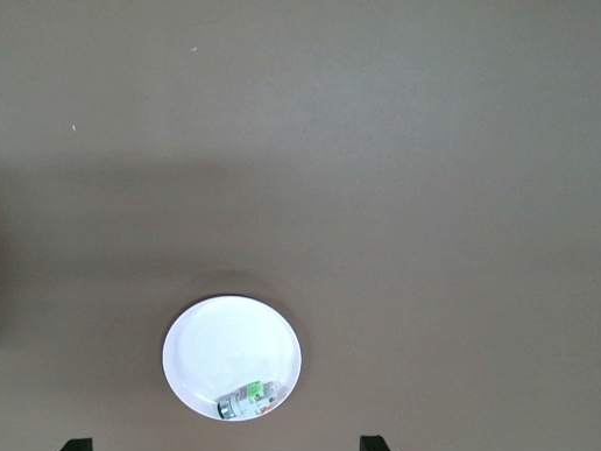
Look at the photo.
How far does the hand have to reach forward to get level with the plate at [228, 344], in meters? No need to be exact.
0.44m
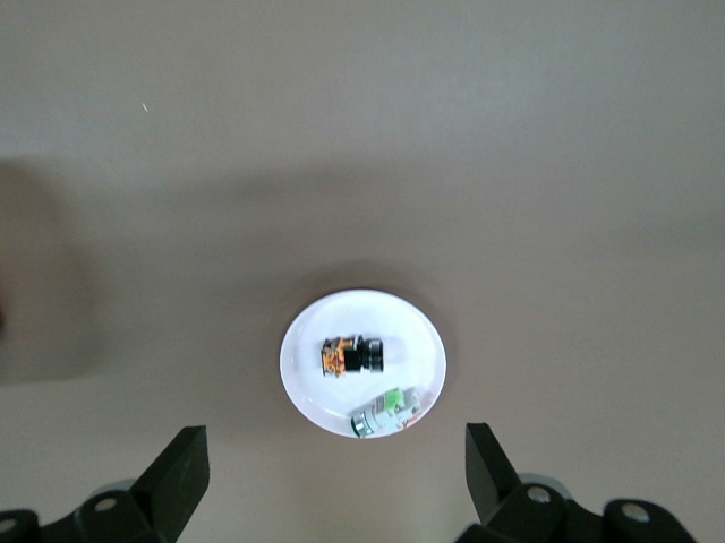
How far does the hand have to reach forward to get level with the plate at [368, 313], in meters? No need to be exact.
0.32m
